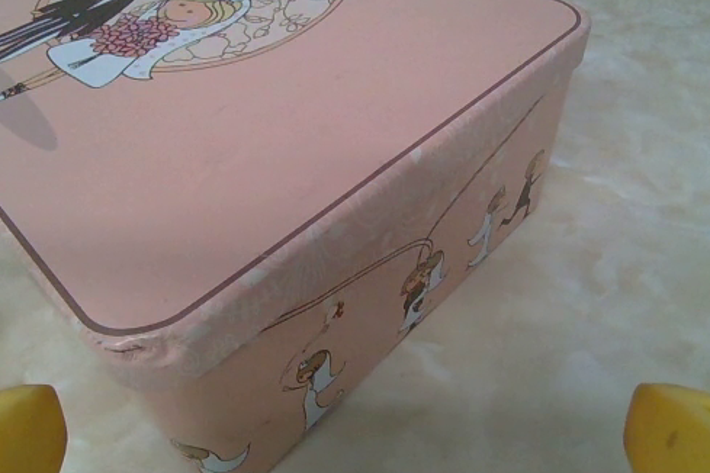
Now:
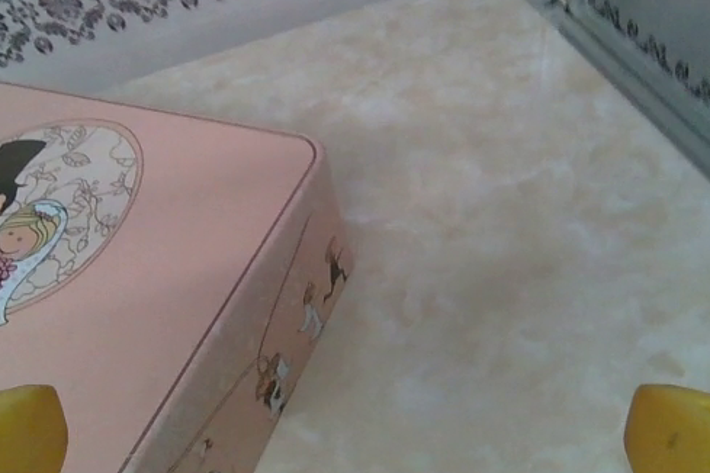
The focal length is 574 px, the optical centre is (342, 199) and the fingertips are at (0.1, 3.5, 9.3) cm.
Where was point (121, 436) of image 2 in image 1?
[265, 224]
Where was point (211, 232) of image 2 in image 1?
[426, 59]
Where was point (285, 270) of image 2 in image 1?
[496, 144]
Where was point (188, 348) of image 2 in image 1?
[374, 162]
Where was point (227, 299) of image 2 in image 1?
[437, 128]
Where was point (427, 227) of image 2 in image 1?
[641, 195]
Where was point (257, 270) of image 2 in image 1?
[481, 113]
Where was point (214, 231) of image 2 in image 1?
[430, 59]
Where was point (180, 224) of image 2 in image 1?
[387, 42]
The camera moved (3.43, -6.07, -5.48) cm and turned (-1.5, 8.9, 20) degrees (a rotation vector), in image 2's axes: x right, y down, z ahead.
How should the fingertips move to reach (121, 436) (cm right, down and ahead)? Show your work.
In image 1: (265, 224)
Lens distortion: small
Corrected for the turn = (265, 224) rotated by (1.5, -8.9, -20) degrees = (185, 251)
Shift in y = 251 − 436 = -185 px
Pixels from centre = 251 − 199 = 52 px
Depth = (focal length × move down − pixels from centre × move ahead) / shift = (574 × (-6.07) − 52 × (-5.48)) / (-185) = (-3484.18 − (-284.96)) / (-185) = -3199.22 / (-185) = 17.3 cm
Right of the camera ≈ -6.8 cm
Down from the camera ≈ 7.2 cm
From the fingertips = (right, down, depth) − fingertips = (-6.8, 7.2, 17.3) − (0.1, 3.5, 9.3) = (-6.9, 3.7, 8.0) cm
Between the fingers? no
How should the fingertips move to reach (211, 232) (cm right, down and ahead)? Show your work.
In image 1: (426, 59)
Lens distortion: small
Corrected for the turn = (426, 59) rotated by (1.5, -8.9, -20) degrees = (283, 39)
Shift in y = 39 − 232 = -193 px
Pixels from centre = 39 − 199 = -160 px
Depth = (focal length × move down − pixels from centre × move ahead) / shift = (574 × (-6.07) − (-160) × (-5.48)) / (-193) = (-3484.18 − 876.8) / (-193) = -4360.98 / (-193) = 22.6 cm
Right of the camera = (x − centre x) × depth / focal length = (211 − 342) × 22.6 / 574 = -5.2 cm
Down from the camera = (y − centre y) × depth / focal length = (232 − 199) × 22.6 / 574 = 1.3 cm
From the fingertips = (right, down, depth) − fingertips = (-5.2, 1.3, 22.6) − (0.1, 3.5, 9.3) = (-5.3, -2.2, 13.3) cm
Between the fingers? no
